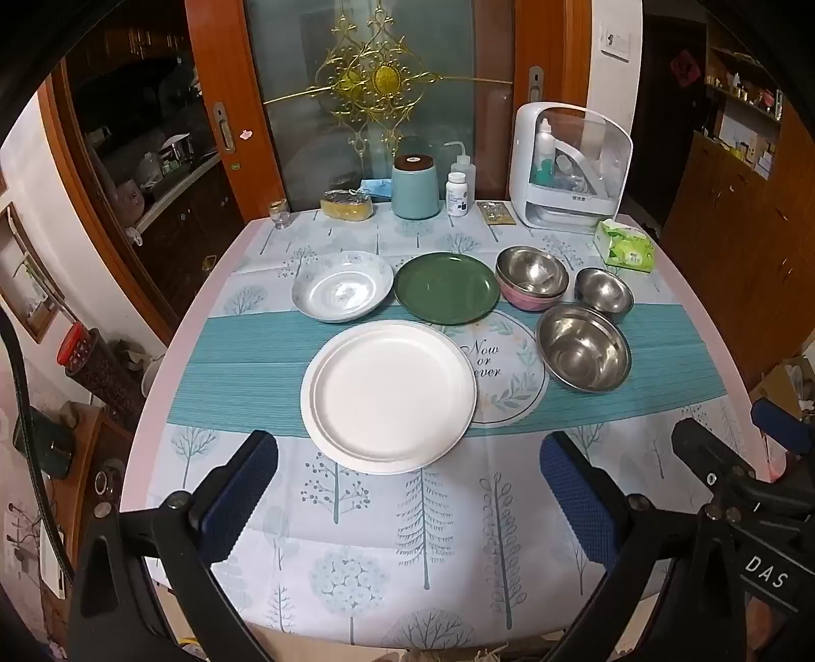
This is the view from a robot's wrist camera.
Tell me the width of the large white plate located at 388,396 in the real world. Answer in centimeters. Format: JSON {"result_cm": 23.2}
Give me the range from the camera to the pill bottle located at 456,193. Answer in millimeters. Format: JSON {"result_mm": 641}
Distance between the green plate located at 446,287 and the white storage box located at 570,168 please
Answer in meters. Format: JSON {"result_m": 0.379}
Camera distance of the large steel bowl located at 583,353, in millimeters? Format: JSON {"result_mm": 422}
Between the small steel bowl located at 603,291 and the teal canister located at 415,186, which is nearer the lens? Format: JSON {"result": "small steel bowl"}
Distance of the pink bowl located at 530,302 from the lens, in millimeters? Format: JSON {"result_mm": 446}
